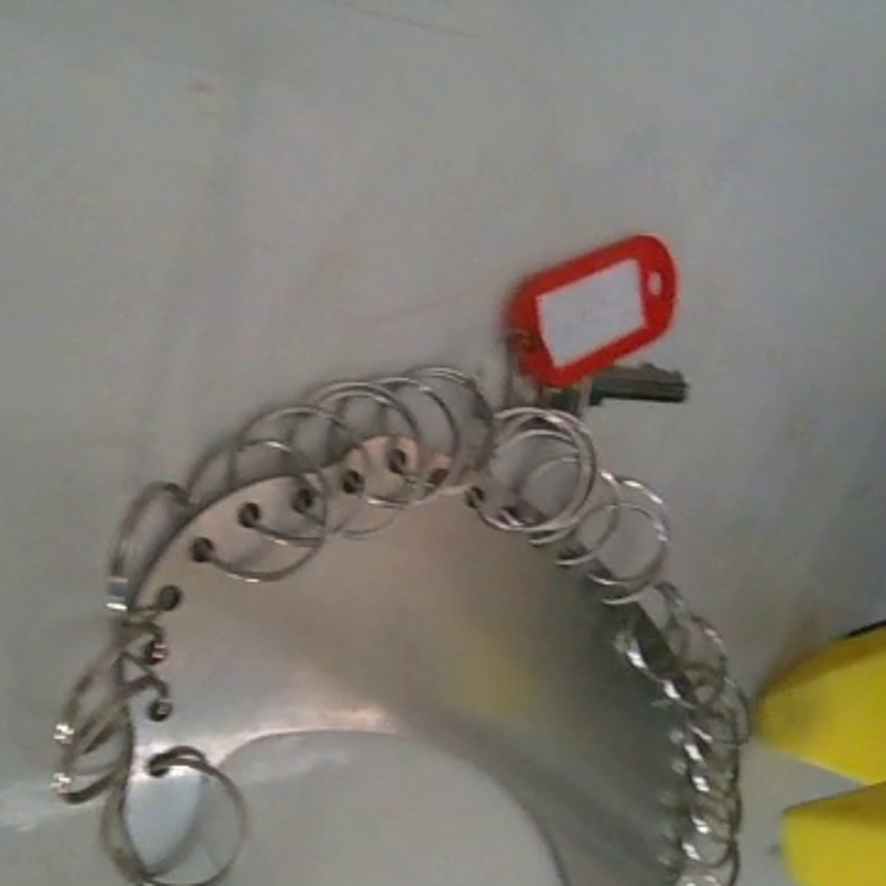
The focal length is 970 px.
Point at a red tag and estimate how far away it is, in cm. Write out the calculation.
Position in the image: (600, 305)
Opposite edges: (574, 258), (617, 359)
Apparent size = sqrt((617 - 574)^2 + (359 - 258)^2) = 110 px
True size: about 2.2 cm
Distance from the camera = focal length * true size / apparent size = 970 * 2.2 / 110 = 19.4 cm
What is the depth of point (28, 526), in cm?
13.7
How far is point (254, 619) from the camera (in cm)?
16.2
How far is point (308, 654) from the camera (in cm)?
17.0
